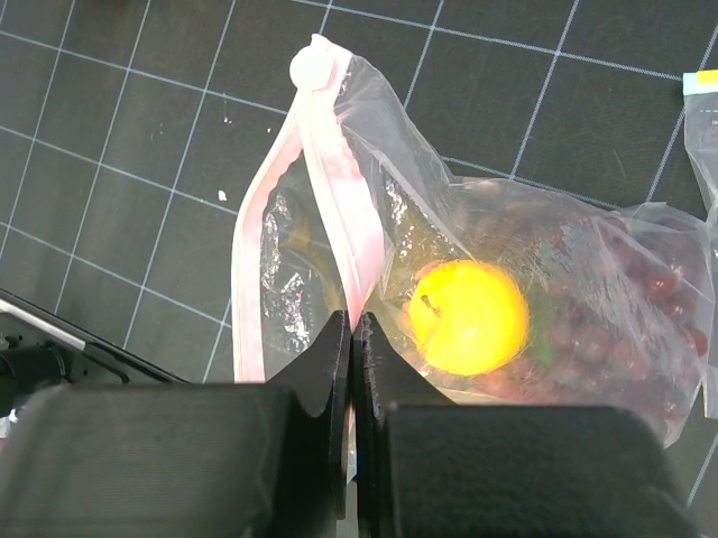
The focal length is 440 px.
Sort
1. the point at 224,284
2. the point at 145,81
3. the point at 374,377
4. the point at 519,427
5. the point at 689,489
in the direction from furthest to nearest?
the point at 145,81, the point at 224,284, the point at 689,489, the point at 374,377, the point at 519,427

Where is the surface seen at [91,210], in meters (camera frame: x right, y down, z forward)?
(-0.300, -0.065, 0.486)

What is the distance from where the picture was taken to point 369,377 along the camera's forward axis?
8.9cm

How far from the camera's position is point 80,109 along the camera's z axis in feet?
1.618

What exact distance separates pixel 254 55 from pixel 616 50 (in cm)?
32.6

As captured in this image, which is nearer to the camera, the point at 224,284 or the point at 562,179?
the point at 562,179

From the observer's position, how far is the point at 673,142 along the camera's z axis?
1.105 feet

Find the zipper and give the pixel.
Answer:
(334, 191)

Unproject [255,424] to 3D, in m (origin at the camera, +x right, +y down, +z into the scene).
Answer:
(-0.008, 0.012, 0.033)

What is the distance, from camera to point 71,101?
497 millimetres

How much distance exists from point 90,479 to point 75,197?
1.841 ft

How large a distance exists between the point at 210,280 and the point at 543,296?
0.312 metres

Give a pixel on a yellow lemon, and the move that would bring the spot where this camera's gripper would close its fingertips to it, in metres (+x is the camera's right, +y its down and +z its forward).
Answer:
(470,317), offset (0.073, 0.014, 0.133)

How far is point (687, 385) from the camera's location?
0.329 metres

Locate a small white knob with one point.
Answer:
(309,67)

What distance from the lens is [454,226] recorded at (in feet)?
1.198

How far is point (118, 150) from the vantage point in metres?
0.478

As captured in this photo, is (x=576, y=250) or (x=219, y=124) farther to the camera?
(x=219, y=124)

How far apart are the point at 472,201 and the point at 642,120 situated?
0.144 meters

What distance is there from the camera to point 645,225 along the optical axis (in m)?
0.339
